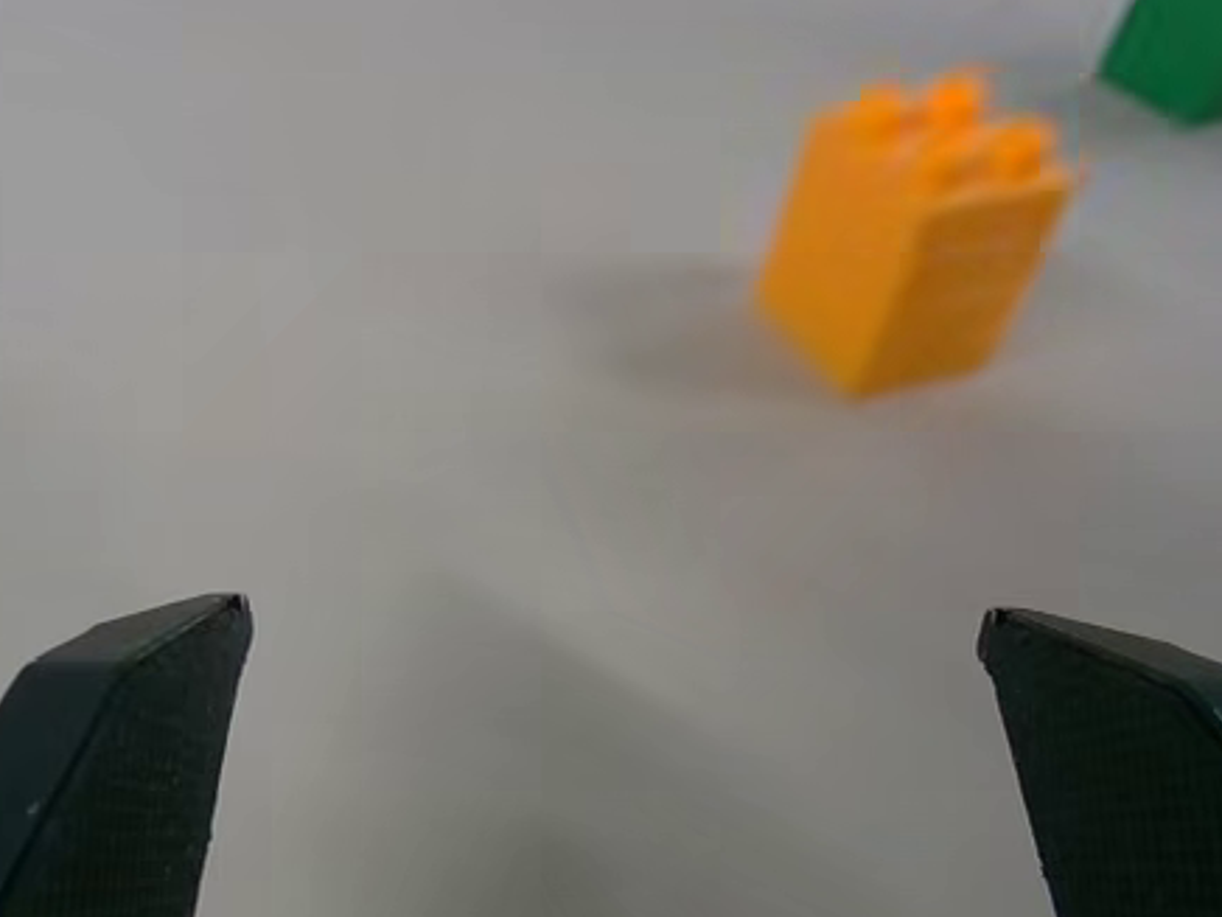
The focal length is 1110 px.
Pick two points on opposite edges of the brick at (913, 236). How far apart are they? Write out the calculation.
Physical size ≈ 4.5 cm
Endpoints: (793, 176), (1024, 292)
Size in pixels = √((1024 - 793)² + (292 - 176)²) = 258 px
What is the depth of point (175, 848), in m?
0.081
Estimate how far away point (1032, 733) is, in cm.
9.4
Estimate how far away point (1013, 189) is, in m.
0.175
